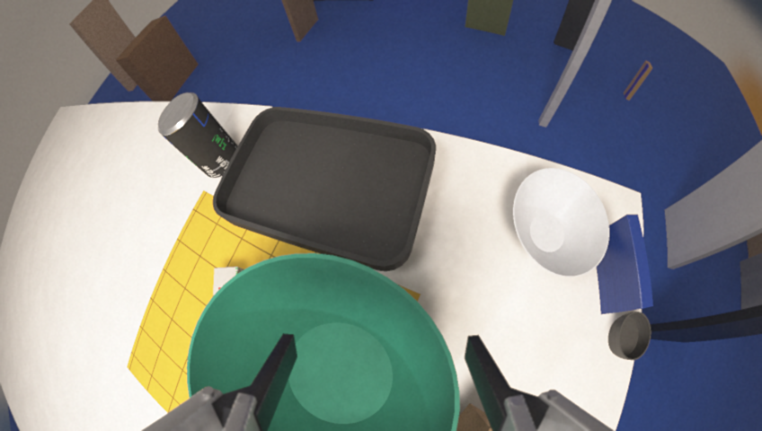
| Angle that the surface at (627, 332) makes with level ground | 0° |
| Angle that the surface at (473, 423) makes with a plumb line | 0° |
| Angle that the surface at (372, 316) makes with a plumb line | 33° |
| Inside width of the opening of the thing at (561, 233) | 0.121 m |
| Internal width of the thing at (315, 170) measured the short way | 0.161 m |
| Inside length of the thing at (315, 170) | 0.246 m |
